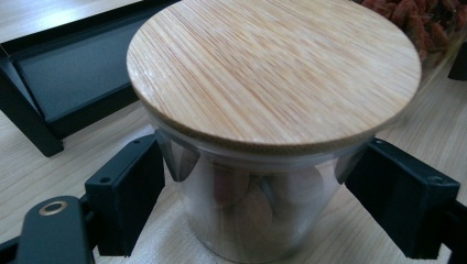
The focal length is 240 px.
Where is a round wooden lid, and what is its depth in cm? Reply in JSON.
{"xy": [279, 76], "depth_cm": 6.3}
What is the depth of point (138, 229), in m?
0.079
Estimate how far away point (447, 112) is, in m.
0.226
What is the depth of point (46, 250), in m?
0.048
